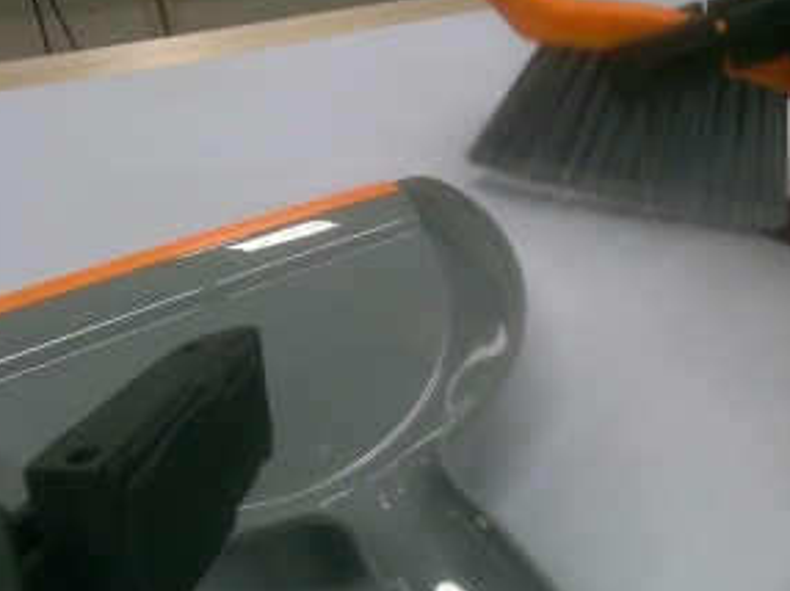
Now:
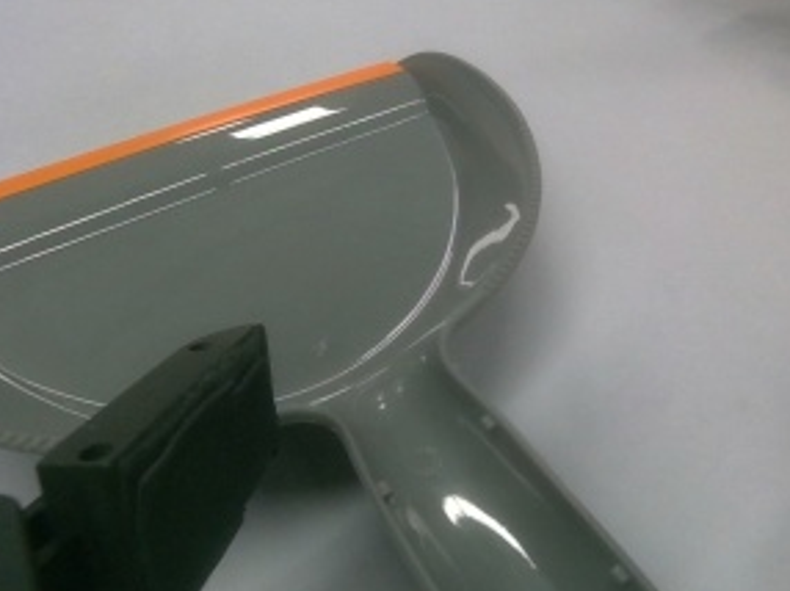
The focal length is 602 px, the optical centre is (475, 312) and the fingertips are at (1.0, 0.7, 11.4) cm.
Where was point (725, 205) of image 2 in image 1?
[690, 318]
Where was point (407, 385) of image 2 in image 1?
[407, 486]
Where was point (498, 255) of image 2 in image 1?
[488, 370]
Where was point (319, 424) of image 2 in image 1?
[326, 524]
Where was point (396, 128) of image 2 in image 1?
[391, 243]
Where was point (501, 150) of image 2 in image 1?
[488, 266]
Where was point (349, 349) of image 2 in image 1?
[351, 451]
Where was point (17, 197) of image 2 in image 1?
[37, 305]
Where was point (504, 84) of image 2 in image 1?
[487, 206]
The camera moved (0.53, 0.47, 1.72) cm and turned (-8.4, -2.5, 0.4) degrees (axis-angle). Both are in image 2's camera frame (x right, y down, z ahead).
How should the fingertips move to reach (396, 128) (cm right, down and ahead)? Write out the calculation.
Same point in image 1: (391, 243)
Lens distortion: small
With the camera's turn undone = (391, 243) rotated by (8.4, 2.5, -0.4) degrees = (415, 153)
Shift in y = 153 - 128 = 25 px
Pixels from centre = 153 - 312 = -159 px
Depth = (focal length · move down - pixels from centre · move ahead) / shift = (602 · 0.47 - (-159) · 1.72) / 25 = (282.94 - (-273.48)) / 25 = 556.42 / 25 = 22.3 cm
Right of the camera = (x - centre x) · depth / focal length = (396 - 475) · 22.3 / 602 = -2.9 cm
Down from the camera = (y - centre y) · depth / focal length = (128 - 312) · 22.3 / 602 = -6.8 cm
From the fingertips = (right, down, depth) - fingertips = (-2.9, -6.8, 22.3) - (1.0, 0.7, 11.4) = (-3.9, -7.5, 10.9) cm
Between the fingers? no
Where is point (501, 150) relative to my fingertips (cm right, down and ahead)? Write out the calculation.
Same point in image 1: (488, 266)
Lens distortion: small
With the camera's turn undone = (488, 266) rotated by (8.4, 2.5, -0.4) degrees = (514, 175)
Shift in y = 175 - 150 = 25 px
Pixels from centre = 175 - 312 = -137 px
Depth = (focal length · move down - pixels from centre · move ahead) / shift = (602 · 0.47 - (-137) · 1.72) / 25 = (282.94 - (-235.64)) / 25 = 518.58 / 25 = 20.7 cm
Right of the camera = (x - centre x) · depth / focal length = (501 - 475) · 20.7 / 602 = 0.9 cm
Down from the camera = (y - centre y) · depth / focal length = (150 - 312) · 20.7 / 602 = -5.6 cm
From the fingertips = (right, down, depth) - fingertips = (0.9, -5.6, 20.7) - (1.0, 0.7, 11.4) = (-0.1, -6.3, 9.3) cm
Between the fingers? no
